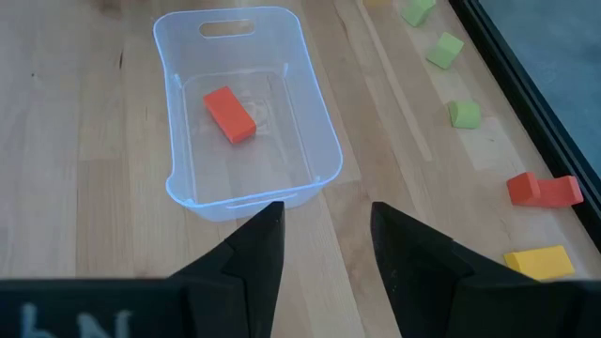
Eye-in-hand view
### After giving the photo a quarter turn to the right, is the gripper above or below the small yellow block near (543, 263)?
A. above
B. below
A.

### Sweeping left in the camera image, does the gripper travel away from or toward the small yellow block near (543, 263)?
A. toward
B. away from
B.

